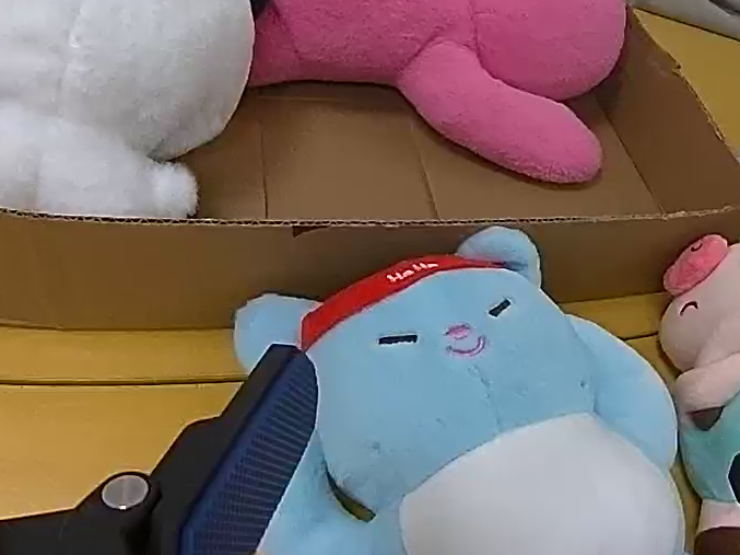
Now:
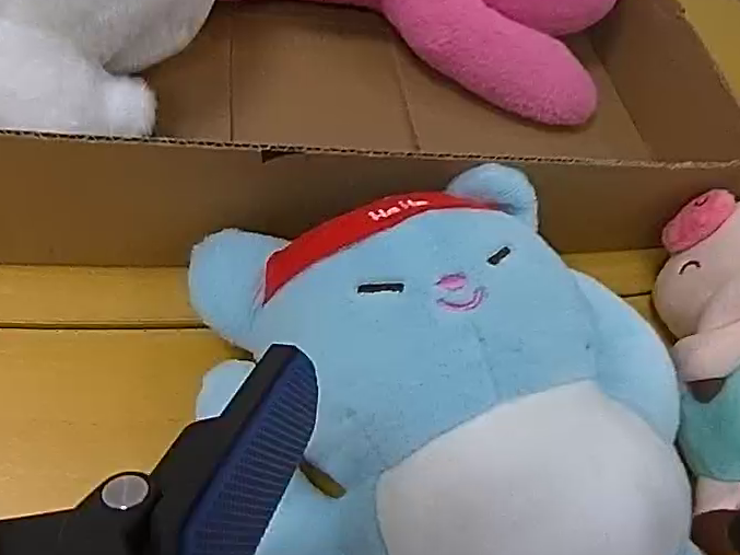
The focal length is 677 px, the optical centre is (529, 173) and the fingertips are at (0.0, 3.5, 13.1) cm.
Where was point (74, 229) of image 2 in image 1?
[131, 298]
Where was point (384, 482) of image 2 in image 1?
[405, 505]
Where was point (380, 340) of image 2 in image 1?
[399, 384]
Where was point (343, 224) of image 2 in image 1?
[366, 287]
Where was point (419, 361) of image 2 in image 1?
[433, 401]
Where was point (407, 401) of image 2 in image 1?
[424, 435]
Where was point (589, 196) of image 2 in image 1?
[590, 249]
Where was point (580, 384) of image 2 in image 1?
[577, 416]
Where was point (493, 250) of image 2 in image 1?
[494, 303]
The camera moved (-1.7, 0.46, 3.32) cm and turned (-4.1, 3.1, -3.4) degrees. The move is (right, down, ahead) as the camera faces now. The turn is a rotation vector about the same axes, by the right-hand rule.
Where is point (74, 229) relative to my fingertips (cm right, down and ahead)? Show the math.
In image 1: (131, 298)
Lens distortion: too large to triangulate
Depth by eye ≈ 21.6 cm
Right of the camera ≈ -17.4 cm
Down from the camera ≈ 2.1 cm
Offset = (right, down, depth) − fingertips = (-17.4, 2.1, 21.6) − (0.0, 3.5, 13.1) = (-17.4, -1.4, 8.5) cm
Between the fingers? no
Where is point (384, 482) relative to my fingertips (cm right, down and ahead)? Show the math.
In image 1: (405, 505)
Lens distortion: too large to triangulate
Depth by eye ≈ 18.0 cm
Right of the camera ≈ -4.2 cm
Down from the camera ≈ 9.0 cm
Offset = (right, down, depth) − fingertips = (-4.2, 9.0, 18.0) − (0.0, 3.5, 13.1) = (-4.2, 5.5, 4.9) cm
Between the fingers? no
